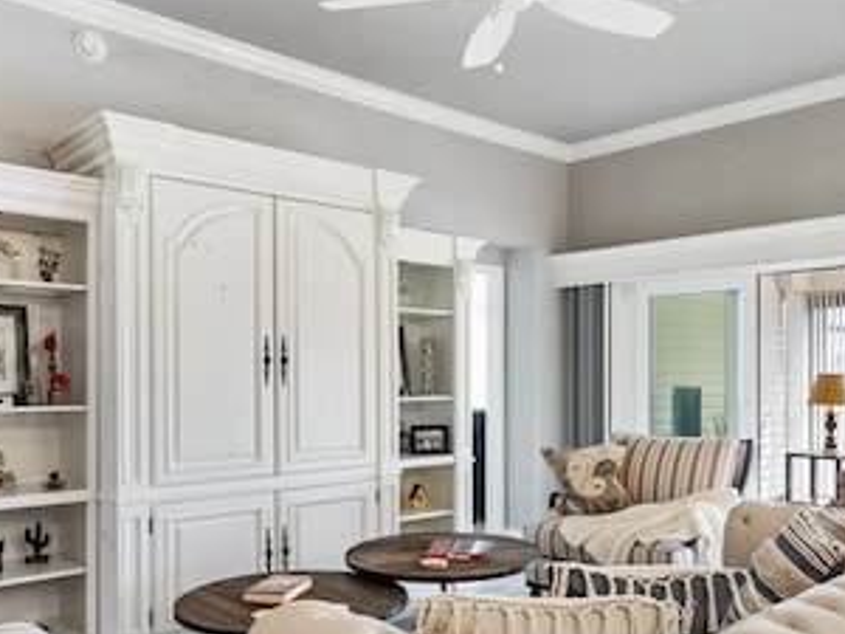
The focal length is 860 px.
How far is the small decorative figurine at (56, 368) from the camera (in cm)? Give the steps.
Edge pixels: (52, 331), (60, 403)
True size: about 31.9 cm
Size in pixels = sqrt((60 - 52)^2 + (403 - 331)^2) = 72 px
Distance = focal length * true size / size in pixels = 860 * 31.9 / 72 = 381.0 cm
